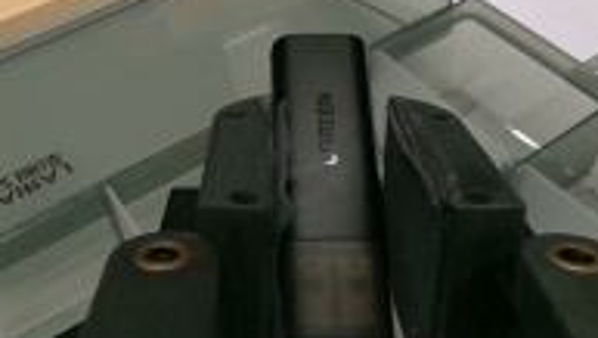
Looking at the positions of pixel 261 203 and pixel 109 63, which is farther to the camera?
pixel 109 63

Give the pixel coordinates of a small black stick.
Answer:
(326, 94)

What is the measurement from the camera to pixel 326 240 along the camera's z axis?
0.320 ft

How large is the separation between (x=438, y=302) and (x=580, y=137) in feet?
0.464

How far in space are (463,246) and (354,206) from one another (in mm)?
26

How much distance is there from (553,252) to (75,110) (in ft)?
0.724

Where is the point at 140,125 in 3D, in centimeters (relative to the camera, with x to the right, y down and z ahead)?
(-6.0, -1.7, 25.3)

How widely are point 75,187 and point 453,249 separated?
18.2 centimetres

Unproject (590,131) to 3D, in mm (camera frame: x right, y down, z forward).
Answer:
(87, -11, 203)

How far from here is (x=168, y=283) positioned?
0.067m

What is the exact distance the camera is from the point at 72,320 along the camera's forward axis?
20.1cm

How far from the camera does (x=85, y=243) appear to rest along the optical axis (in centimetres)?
19.9

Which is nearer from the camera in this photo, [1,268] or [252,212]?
[252,212]

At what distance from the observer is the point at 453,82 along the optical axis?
0.251m

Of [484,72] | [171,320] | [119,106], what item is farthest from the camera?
[119,106]

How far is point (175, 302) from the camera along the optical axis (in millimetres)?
65

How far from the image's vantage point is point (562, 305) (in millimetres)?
65

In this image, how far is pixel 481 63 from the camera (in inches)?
9.39
